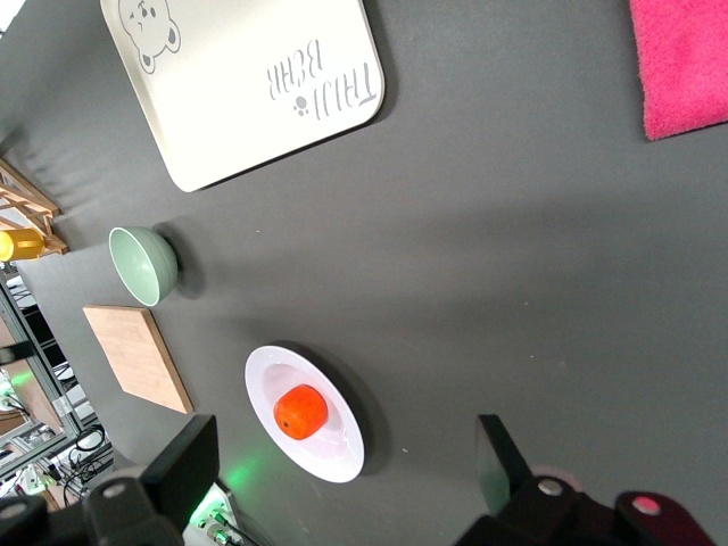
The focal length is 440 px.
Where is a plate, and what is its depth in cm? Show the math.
Pixel: (332, 454)
Edges: (254, 350), (355, 477)
Size in the image = √((355 − 254)² + (477 − 350)²) = 162 px
True size ≈ 21.7 cm
Distance = focal length × true size / size in the image = 440 × 21.7 / 162 = 58.9 cm
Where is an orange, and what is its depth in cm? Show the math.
Pixel: (299, 412)
Edges: (281, 429), (319, 395)
Size in the image = √((319 − 281)² + (429 − 395)²) = 51 px
True size ≈ 6.9 cm
Distance = focal length × true size / size in the image = 440 × 6.9 / 51 = 59.5 cm
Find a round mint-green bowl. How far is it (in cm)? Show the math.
Pixel: (134, 264)
Edges: (122, 228), (167, 295)
Size in the image = √((167 − 122)² + (295 − 228)²) = 81 px
True size ≈ 12.1 cm
Distance = focal length × true size / size in the image = 440 × 12.1 / 81 = 65.7 cm
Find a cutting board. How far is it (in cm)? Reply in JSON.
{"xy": [127, 332], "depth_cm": 93.8}
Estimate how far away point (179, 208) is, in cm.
64.6
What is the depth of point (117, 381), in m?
1.173
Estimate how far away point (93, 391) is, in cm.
137.3
